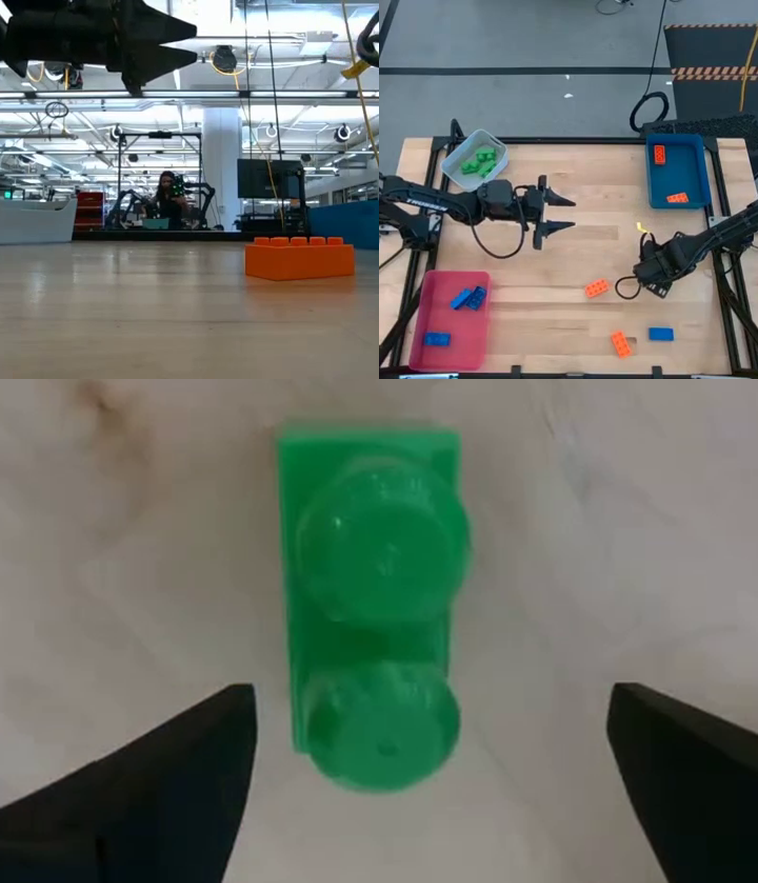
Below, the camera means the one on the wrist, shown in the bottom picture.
Operator: What's the lateral misalignment of the green two-stud brick at column 371, row 599 relative to the jaws?
Robot: 1.1 cm left.
Operator: What's the camera's distance to the green two-stud brick at column 371, row 599?
Robot: 9.4 cm.
Operator: If I want the jaws centered on the green two-stud brick at column 371, row 599 vertically in the wrist view, how far up or down do I go?
Robot: 2.3 cm up.
